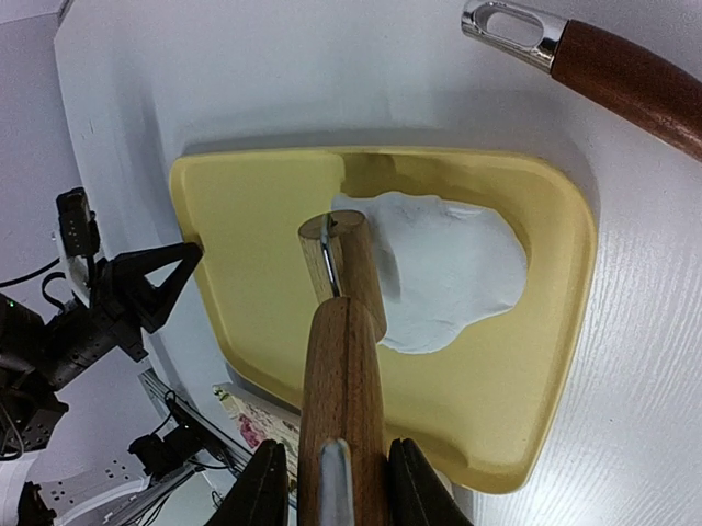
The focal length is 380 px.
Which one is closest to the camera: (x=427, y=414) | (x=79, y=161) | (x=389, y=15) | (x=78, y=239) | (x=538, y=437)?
(x=389, y=15)

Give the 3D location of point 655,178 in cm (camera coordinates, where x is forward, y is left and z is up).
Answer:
(10.5, -11.6, 3.2)

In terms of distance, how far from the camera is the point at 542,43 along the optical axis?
0.096 metres

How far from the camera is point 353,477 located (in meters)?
0.076

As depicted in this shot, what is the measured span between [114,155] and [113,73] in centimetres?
10.6

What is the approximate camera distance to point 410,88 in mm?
154

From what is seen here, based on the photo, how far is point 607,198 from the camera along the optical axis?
0.121m

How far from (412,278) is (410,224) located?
2.9cm

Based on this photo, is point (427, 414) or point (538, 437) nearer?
point (538, 437)

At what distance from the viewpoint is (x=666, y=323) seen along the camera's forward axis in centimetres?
12.0

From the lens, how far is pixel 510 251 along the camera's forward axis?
150mm

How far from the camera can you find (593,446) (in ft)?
0.537

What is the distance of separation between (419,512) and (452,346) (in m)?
0.144

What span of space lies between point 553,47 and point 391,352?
18.8cm

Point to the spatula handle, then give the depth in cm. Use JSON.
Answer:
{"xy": [625, 77], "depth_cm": 8.4}

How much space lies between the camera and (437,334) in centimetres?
19.2

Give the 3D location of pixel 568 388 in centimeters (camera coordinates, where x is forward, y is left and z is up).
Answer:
(16.3, -11.5, -6.4)

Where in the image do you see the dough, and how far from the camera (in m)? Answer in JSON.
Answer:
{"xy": [455, 270], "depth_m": 0.168}

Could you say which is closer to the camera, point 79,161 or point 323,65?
point 323,65
